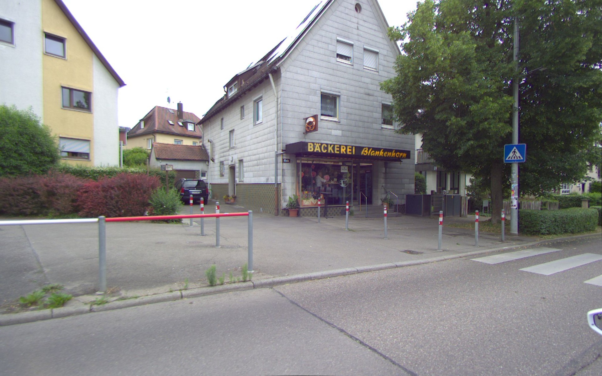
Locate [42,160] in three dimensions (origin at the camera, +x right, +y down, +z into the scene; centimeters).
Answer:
(-920, -102, 1088)

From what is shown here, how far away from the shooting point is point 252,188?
1646 centimetres

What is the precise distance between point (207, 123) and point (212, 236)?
17489 mm

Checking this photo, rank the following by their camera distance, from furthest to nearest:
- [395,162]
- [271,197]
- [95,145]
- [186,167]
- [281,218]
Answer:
[186,167] → [95,145] → [395,162] → [271,197] → [281,218]

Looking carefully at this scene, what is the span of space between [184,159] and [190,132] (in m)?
18.7

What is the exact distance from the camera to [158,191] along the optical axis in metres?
10.7

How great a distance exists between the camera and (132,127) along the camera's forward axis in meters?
40.0

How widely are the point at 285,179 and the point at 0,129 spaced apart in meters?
9.87

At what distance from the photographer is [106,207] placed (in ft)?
33.6

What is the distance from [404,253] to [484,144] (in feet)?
20.8

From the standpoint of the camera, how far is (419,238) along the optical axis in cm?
899

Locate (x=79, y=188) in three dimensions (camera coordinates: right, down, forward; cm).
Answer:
(-737, -7, 1018)

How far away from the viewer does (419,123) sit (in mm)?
11914

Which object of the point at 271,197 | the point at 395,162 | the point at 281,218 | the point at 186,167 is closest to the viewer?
the point at 281,218

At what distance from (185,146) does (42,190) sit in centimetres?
1440

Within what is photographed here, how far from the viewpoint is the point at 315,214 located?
13.5 meters

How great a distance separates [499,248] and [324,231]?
4.75m

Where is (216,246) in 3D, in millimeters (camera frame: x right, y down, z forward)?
(-1915, 1189, 6836)

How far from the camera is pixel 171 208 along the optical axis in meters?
10.8

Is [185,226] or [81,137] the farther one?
[81,137]

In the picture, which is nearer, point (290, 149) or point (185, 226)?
point (185, 226)

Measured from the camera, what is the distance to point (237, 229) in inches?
359

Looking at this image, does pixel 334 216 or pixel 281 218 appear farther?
pixel 334 216
